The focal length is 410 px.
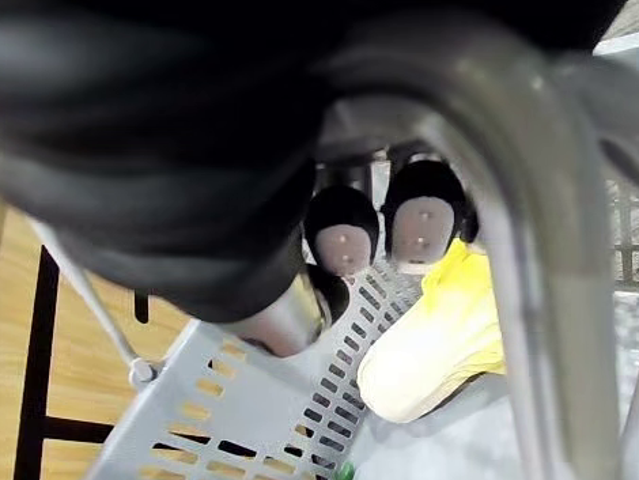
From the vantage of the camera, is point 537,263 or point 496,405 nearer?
point 537,263

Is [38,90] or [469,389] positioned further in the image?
[469,389]

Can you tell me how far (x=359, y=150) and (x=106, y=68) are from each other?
0.120ft

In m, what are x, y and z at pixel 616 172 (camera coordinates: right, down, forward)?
(0.062, -0.014, 0.084)

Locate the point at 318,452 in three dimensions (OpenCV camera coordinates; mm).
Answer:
(-1, 174, 322)

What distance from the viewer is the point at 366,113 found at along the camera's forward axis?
0.207ft

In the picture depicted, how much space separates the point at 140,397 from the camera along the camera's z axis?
0.247m

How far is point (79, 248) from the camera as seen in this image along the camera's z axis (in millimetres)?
67

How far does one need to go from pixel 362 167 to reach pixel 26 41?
75mm

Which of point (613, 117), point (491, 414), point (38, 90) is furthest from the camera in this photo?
point (491, 414)

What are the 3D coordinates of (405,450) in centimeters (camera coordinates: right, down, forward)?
(6.9, 17.0, 31.2)

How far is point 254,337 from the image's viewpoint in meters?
0.098

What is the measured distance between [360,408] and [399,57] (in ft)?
1.106

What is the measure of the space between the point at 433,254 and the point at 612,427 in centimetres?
5.4

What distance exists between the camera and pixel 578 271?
62 millimetres

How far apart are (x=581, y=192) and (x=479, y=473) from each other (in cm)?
28.0

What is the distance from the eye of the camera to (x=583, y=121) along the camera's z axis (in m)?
0.058

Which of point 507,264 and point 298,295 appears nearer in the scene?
point 507,264

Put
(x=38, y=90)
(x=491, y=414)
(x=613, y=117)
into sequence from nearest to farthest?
(x=38, y=90), (x=613, y=117), (x=491, y=414)

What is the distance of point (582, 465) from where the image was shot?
7.4 centimetres

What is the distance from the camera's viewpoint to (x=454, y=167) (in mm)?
65

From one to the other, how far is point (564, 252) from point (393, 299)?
12.15 inches

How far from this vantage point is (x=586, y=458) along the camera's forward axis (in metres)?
0.073
